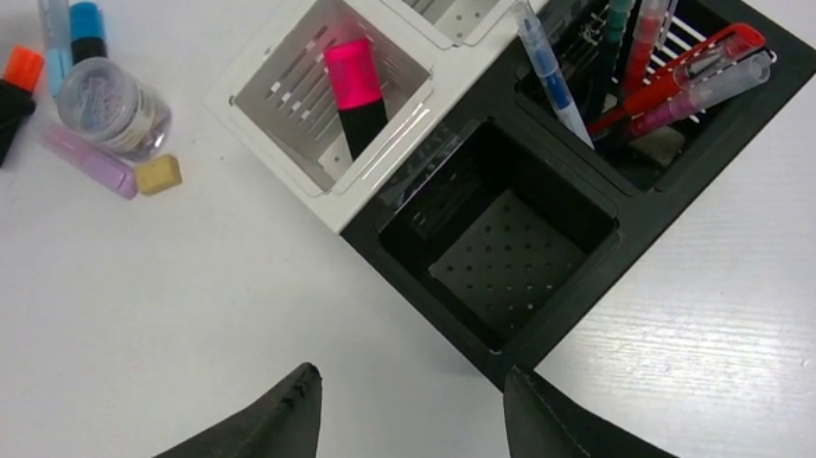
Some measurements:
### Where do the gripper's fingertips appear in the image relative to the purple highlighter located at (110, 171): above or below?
Below.

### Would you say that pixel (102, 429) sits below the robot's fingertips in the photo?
Yes.

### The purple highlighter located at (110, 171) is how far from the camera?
About 16.9 inches.

